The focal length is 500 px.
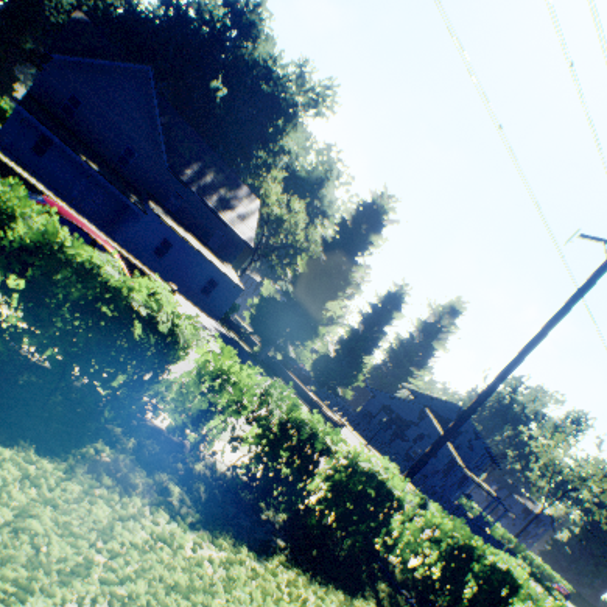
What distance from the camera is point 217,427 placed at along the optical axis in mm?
8250

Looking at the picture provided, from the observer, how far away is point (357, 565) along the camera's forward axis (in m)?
9.19

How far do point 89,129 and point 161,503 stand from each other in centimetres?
3798

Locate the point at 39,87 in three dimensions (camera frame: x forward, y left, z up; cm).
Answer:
(3499, 1848, 1477)

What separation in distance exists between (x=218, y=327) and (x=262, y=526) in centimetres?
3025

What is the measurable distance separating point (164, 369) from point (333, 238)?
33333 millimetres

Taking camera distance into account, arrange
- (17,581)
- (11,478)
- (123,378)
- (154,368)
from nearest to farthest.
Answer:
1. (17,581)
2. (11,478)
3. (154,368)
4. (123,378)

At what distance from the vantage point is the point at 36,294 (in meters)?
5.24

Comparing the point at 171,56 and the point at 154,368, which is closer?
the point at 154,368

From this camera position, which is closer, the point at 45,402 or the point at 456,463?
the point at 45,402

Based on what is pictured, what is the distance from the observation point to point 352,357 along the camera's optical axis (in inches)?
2254

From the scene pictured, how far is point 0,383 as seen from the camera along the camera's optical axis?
16.2 feet

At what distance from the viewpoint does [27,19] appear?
70740 millimetres

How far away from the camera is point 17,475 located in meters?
3.88

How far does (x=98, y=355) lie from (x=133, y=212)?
3546cm

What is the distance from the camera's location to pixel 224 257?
150 feet

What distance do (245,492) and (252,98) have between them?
56037mm

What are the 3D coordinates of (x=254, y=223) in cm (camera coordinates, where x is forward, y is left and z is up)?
(4850, 493, 725)

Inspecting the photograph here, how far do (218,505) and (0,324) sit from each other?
3770 millimetres

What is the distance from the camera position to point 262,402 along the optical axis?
7.19m

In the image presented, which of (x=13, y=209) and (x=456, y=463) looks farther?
(x=456, y=463)

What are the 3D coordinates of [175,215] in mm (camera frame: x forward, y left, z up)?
(42001, 10911, 7113)

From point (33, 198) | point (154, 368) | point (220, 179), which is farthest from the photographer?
point (220, 179)
